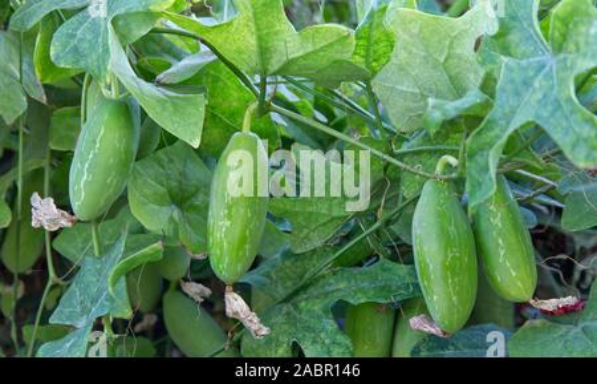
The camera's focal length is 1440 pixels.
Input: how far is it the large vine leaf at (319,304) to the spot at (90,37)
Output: about 5.2 inches
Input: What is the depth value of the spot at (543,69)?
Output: about 17.2 inches
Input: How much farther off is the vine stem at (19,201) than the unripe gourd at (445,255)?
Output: about 4.6 inches
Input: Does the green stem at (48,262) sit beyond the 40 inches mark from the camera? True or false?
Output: false
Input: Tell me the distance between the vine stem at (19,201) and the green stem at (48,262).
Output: about 1.1 inches
